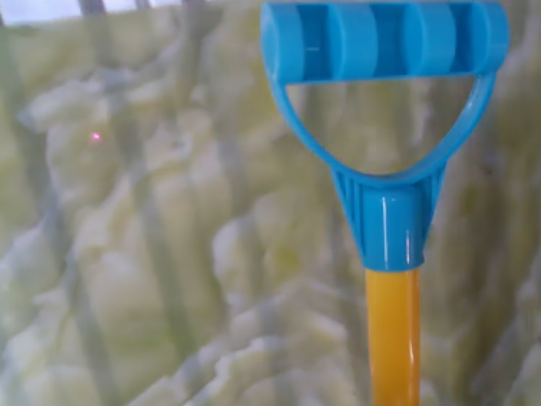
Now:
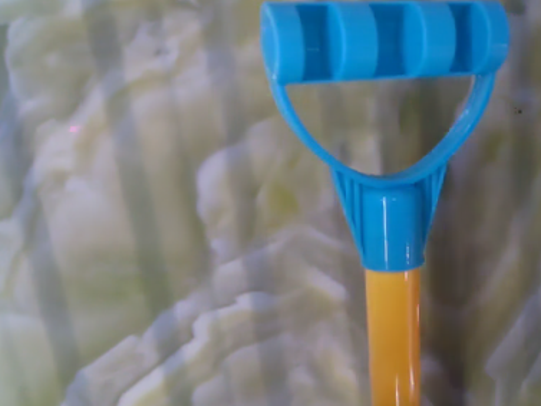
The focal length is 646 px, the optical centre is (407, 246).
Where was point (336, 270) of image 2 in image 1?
[336, 313]
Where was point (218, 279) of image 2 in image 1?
[235, 326]
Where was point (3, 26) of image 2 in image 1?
[43, 133]
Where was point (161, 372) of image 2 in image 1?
[190, 405]
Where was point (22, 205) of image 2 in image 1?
[66, 277]
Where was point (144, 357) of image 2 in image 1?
[175, 394]
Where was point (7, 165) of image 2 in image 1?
[53, 245]
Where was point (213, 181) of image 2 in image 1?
[226, 247]
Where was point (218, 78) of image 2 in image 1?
[226, 161]
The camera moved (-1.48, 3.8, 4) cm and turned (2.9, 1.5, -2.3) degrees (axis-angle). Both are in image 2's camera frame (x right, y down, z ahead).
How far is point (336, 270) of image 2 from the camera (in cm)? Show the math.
Match in image 1: (336, 313)
Lens distortion: small
Without the rotation = (336, 313) rotated by (-2.9, -1.5, 2.3) degrees = (315, 343)
Parallax in y = 343 - 270 = 73 px
Pixels from centre = 343 - 246 = 97 px
Depth = (focal length * move down - pixels from centre * move ahead) / parallax = (646 * 3.8 - 97 * 4) / 73 = (2454.8 - 388) / 73 = 2066.8 / 73 = 28.3 cm
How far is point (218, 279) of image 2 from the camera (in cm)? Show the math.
Match in image 1: (235, 326)
Lens distortion: small
Without the rotation = (235, 326) rotated by (-2.9, -1.5, 2.3) degrees = (212, 353)
Parallax in y = 353 - 279 = 74 px
Pixels from centre = 353 - 246 = 107 px
Depth = (focal length * move down - pixels from centre * move ahead) / parallax = (646 * 3.8 - 107 * 4) / 74 = (2454.8 - 428) / 74 = 2026.8 / 74 = 27.4 cm
